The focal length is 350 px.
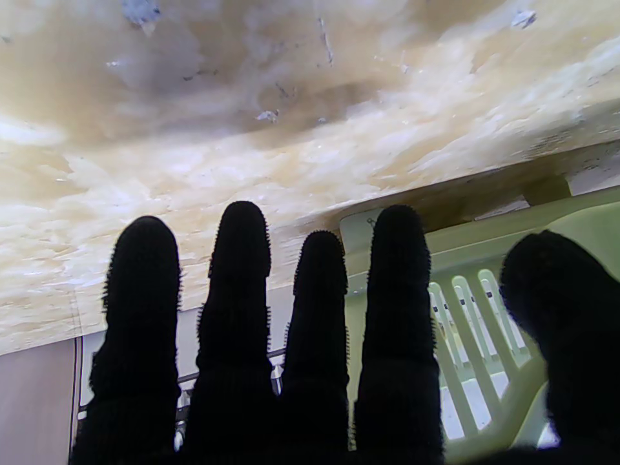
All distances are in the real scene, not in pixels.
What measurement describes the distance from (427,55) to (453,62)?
0.048ft

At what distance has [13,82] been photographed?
0.10 metres

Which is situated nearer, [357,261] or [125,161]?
[125,161]

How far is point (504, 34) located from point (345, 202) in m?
0.15

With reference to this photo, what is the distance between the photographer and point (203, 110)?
131 mm

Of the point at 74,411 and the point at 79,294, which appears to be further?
the point at 74,411

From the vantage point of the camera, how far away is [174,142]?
14.5 cm

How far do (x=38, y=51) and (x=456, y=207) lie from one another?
0.35 metres

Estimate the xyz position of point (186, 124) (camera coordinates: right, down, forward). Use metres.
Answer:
(-0.048, -0.042, 0.137)

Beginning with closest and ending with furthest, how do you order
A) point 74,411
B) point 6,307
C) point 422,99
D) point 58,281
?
point 422,99, point 58,281, point 6,307, point 74,411

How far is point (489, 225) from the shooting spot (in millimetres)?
265

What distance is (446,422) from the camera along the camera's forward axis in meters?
0.23

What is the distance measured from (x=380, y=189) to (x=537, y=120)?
104mm

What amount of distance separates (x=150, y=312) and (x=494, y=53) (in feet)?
0.50

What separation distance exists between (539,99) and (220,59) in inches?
6.47

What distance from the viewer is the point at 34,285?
28.4 cm

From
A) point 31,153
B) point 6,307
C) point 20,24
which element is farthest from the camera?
point 6,307

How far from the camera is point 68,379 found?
0.59 m

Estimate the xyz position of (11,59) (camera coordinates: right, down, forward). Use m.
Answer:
(-0.080, -0.047, 0.093)

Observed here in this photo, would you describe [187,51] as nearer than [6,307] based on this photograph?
Yes

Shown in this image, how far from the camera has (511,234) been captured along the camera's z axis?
0.841 feet

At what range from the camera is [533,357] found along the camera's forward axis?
0.768 feet

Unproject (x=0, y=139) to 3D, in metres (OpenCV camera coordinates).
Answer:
(-0.107, -0.032, 0.121)
